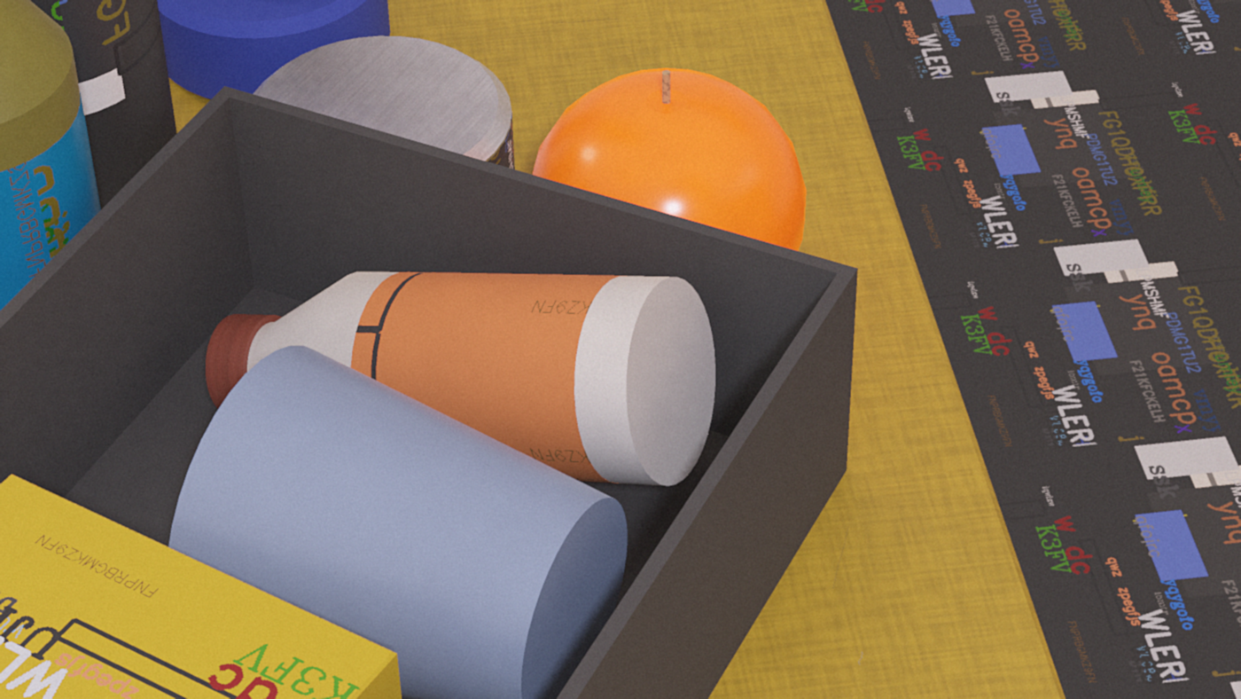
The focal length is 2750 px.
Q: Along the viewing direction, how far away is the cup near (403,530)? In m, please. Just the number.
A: 0.669
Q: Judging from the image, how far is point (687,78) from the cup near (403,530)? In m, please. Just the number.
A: 0.200
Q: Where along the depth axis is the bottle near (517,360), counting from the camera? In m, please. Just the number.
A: 0.727
